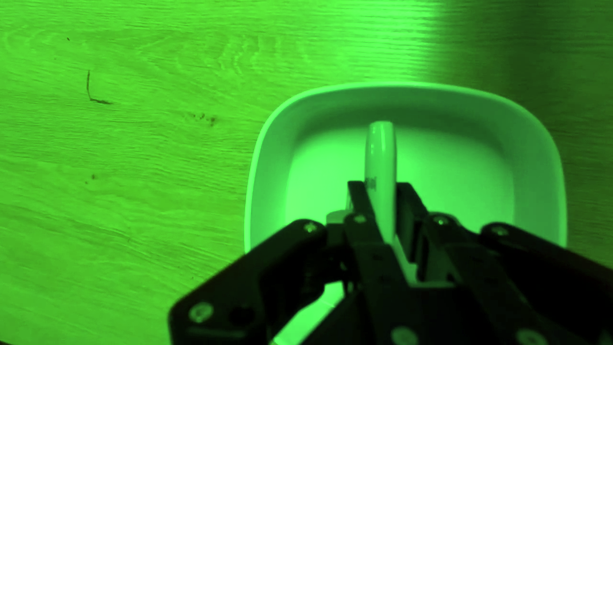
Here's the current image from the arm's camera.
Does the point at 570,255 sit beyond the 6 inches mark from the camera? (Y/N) N
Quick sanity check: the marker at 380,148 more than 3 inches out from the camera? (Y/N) Y
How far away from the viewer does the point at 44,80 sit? about 13.4 inches
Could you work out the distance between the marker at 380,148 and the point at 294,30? about 6.0 inches
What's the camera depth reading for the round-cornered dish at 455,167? about 9.6 inches
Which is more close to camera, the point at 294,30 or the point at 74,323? the point at 294,30
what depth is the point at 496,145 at about 9.3 inches
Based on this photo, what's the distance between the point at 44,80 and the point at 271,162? about 10.3 inches
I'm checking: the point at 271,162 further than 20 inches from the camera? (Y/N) N
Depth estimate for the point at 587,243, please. about 9.0 inches
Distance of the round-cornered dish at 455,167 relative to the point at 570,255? about 5.6 inches
